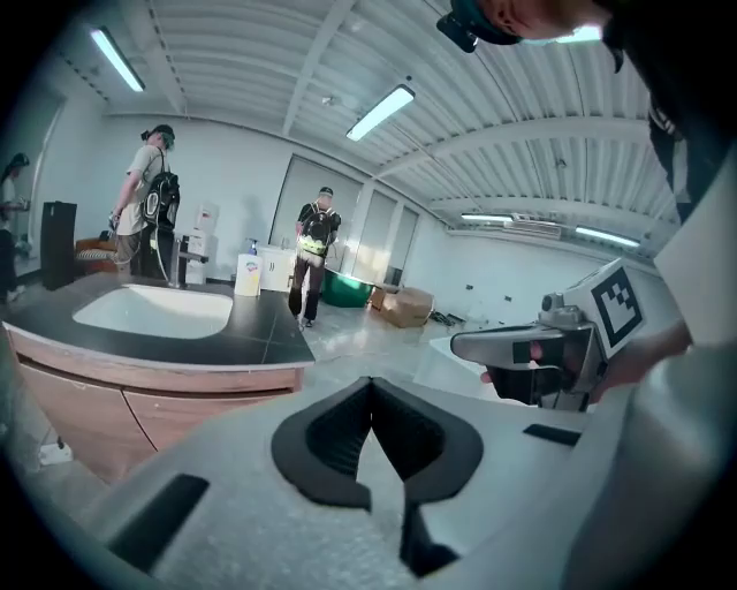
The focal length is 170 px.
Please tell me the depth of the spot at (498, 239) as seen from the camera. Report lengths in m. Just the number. 3.89
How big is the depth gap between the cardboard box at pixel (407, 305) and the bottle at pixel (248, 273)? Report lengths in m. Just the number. 2.39
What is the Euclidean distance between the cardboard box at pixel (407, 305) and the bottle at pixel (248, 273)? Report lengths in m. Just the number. 2.65
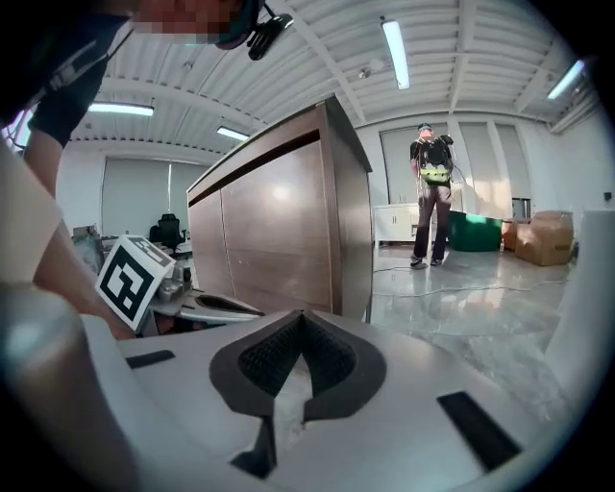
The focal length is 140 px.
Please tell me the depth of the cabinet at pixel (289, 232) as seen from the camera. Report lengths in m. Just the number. 0.27
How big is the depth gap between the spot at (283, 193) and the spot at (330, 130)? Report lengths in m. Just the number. 0.06
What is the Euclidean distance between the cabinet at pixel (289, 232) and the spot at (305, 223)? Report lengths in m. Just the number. 0.04
